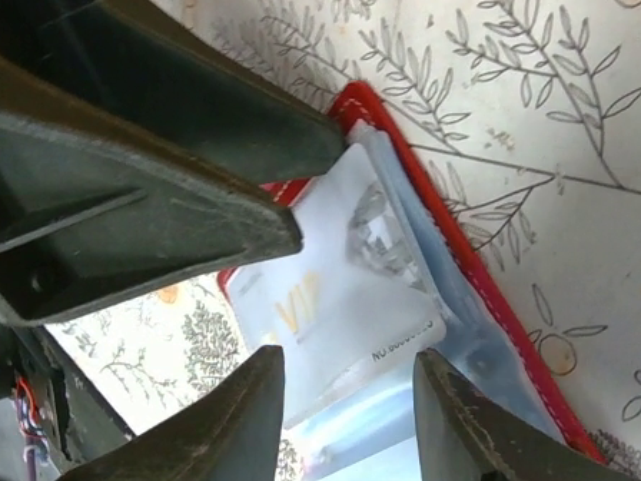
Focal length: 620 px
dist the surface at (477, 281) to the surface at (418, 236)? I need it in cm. It's about 1.8 centimetres.
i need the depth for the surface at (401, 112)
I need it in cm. I'd estimate 15.4 centimetres.
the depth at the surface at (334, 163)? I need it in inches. Approximately 6.5 inches.
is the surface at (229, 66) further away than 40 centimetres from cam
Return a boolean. False
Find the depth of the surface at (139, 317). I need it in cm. It's 30.8 centimetres away.
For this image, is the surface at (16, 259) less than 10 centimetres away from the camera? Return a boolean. False
